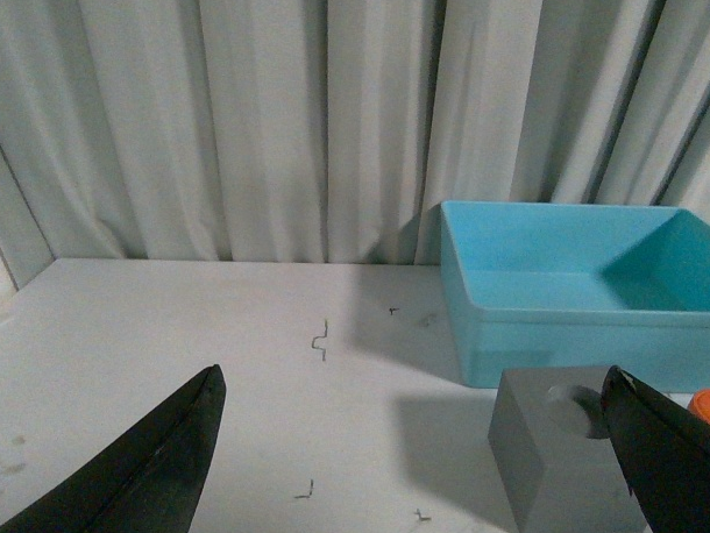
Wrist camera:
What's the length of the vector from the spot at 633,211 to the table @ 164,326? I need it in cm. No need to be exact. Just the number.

60

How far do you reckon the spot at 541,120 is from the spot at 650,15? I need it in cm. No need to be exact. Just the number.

15

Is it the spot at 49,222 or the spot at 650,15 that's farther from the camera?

spot at 49,222

